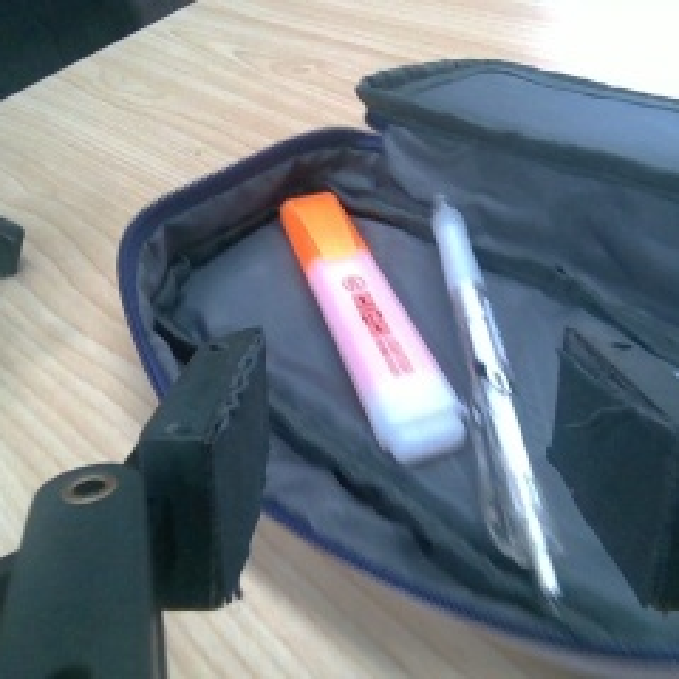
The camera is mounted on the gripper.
Is the highlighter @ (400,386) more than 1 centimeter in width? True or false? Answer: true
Depth estimate for the pen @ (510,499), please. Use cm. A rough figure will do. Digits only. Answer: 16
